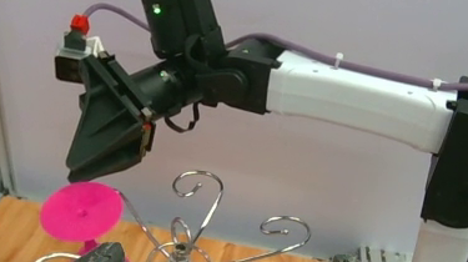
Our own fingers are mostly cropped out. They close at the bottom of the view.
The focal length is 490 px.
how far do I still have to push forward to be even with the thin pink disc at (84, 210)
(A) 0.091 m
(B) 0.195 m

B

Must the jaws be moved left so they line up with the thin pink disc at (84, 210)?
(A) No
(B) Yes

B

